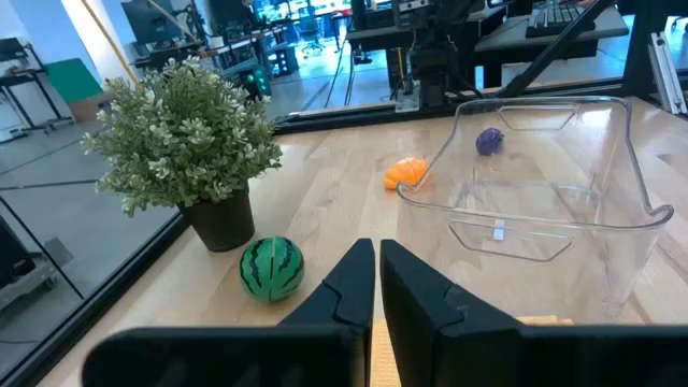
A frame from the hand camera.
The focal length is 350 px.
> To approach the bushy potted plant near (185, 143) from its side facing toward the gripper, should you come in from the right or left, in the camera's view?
right
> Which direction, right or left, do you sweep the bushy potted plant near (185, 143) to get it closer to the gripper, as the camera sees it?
right
